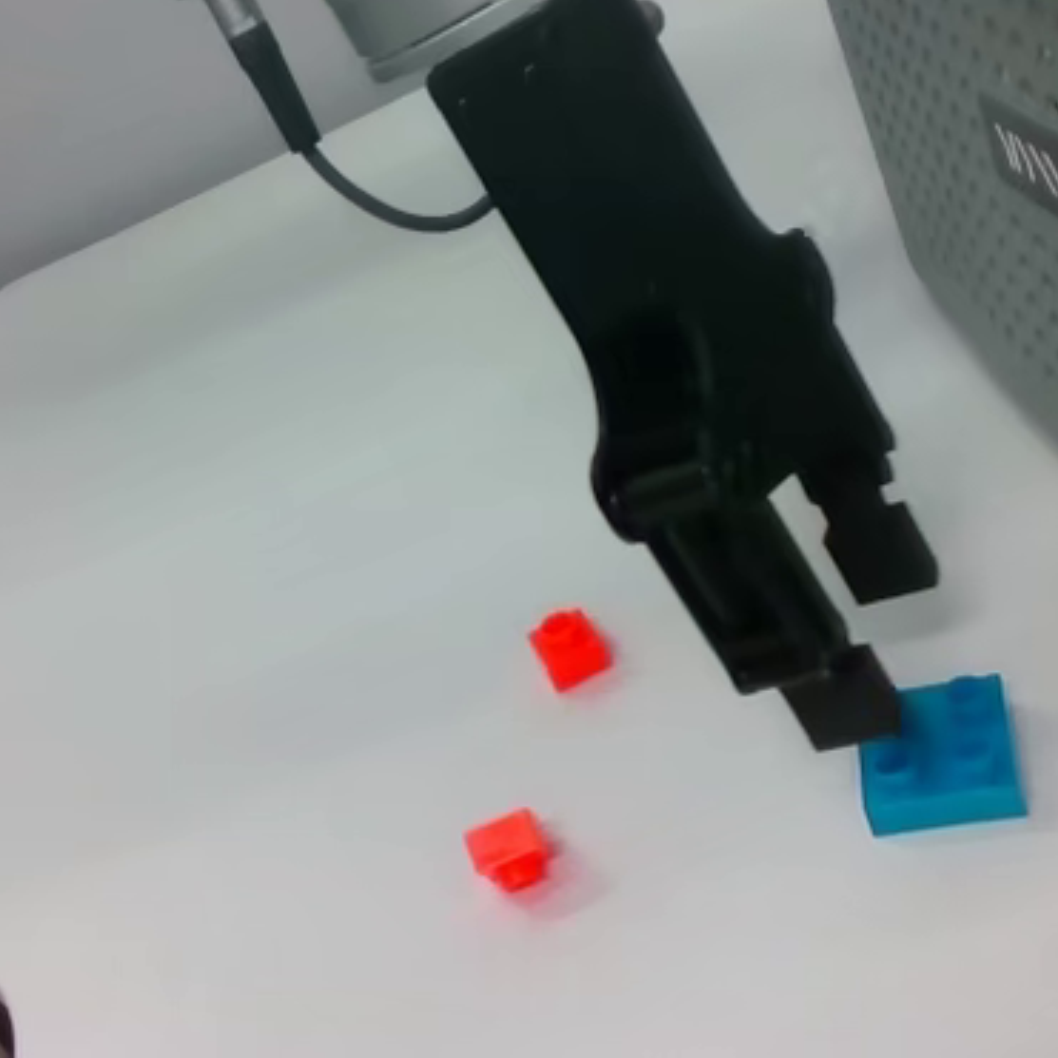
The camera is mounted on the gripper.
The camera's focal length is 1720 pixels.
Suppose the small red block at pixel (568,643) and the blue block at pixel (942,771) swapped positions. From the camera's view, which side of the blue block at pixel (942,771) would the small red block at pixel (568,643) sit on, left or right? right
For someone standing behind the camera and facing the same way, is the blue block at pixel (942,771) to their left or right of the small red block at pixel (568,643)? right
